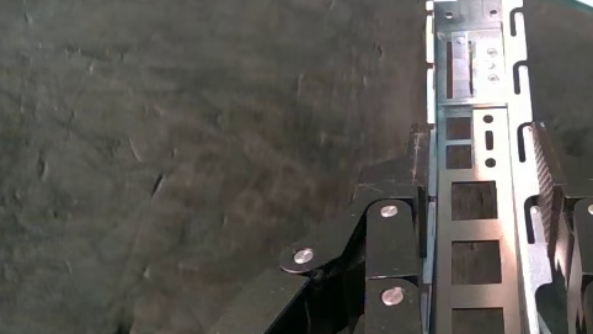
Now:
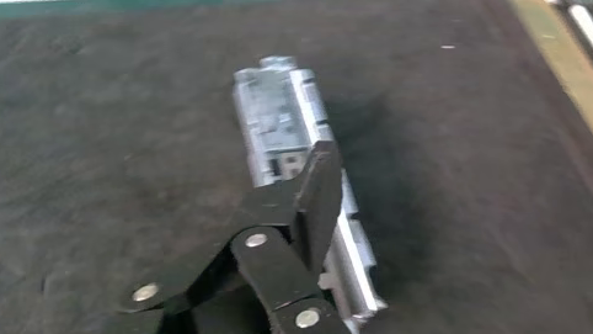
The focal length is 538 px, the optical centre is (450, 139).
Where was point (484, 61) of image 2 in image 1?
out of view
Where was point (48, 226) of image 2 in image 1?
[190, 116]
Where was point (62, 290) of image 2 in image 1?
[173, 200]
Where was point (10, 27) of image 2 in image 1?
out of view
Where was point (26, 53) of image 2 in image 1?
out of view
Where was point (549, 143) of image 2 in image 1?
out of view
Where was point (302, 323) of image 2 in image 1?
on the gripper
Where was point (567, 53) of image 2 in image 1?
out of view
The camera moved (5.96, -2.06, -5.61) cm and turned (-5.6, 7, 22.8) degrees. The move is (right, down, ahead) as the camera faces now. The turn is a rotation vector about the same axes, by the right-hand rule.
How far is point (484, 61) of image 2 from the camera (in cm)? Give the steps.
Match in image 1: out of view, so can't triangulate
Depth ≈ 36.5 cm
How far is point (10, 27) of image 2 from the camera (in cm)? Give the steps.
Match in image 1: out of view, so can't triangulate
Depth ≈ 23.7 cm
